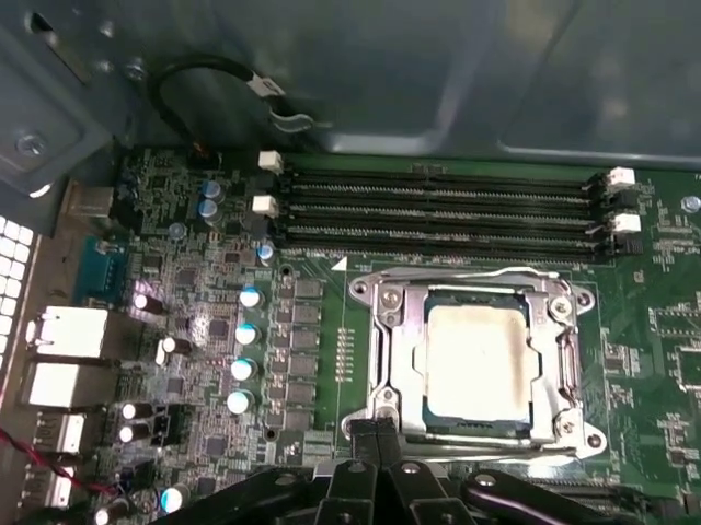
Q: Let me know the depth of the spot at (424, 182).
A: 7.6 inches
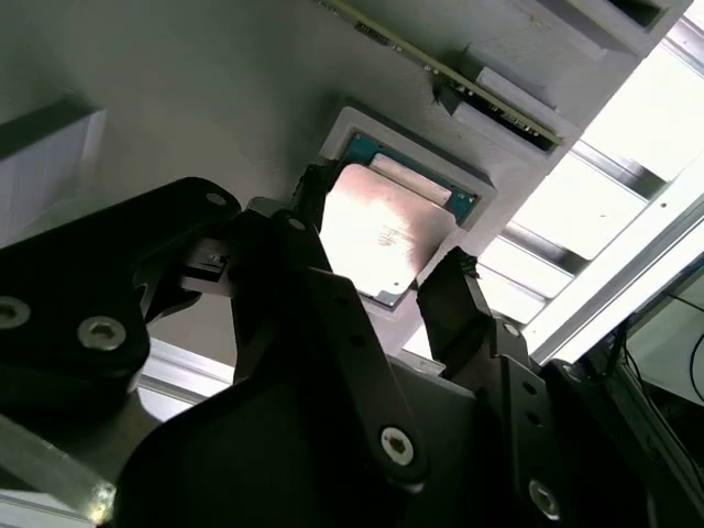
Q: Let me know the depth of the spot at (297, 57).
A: 5.2 inches
